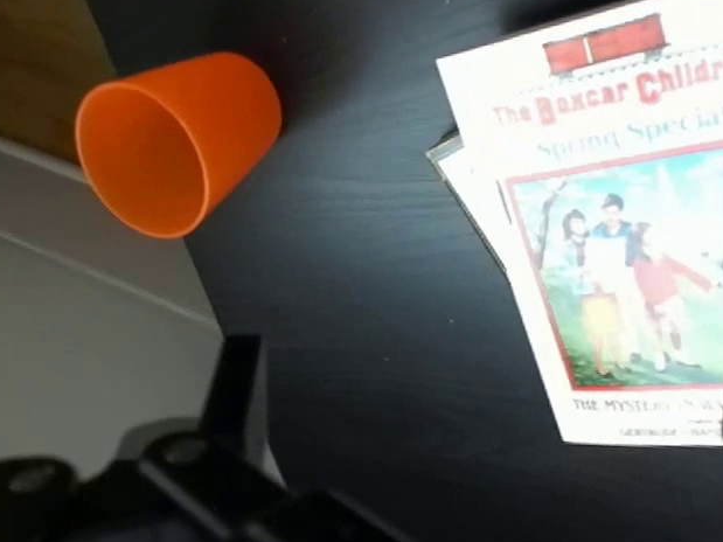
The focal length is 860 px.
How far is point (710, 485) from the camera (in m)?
0.44
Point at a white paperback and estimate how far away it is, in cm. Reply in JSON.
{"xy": [645, 117], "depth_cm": 32.9}
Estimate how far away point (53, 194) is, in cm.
116.9
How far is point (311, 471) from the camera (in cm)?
59.0
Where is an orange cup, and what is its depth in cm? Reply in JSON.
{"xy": [167, 167], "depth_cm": 44.3}
